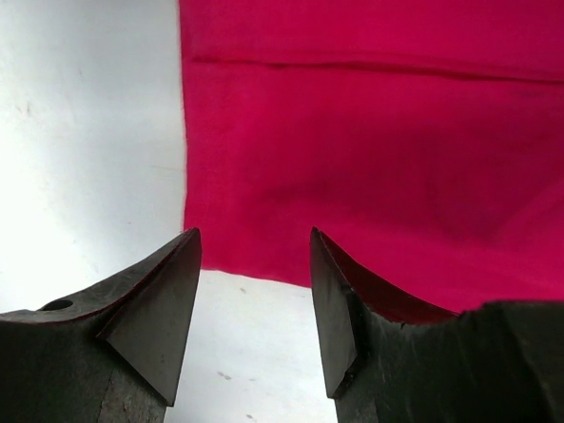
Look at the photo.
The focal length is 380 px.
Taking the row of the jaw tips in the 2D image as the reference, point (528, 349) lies below it.
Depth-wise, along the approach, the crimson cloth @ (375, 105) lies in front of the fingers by 4.0 cm.
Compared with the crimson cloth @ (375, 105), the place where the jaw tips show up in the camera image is lower.
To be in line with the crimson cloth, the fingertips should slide 4.8 cm right.
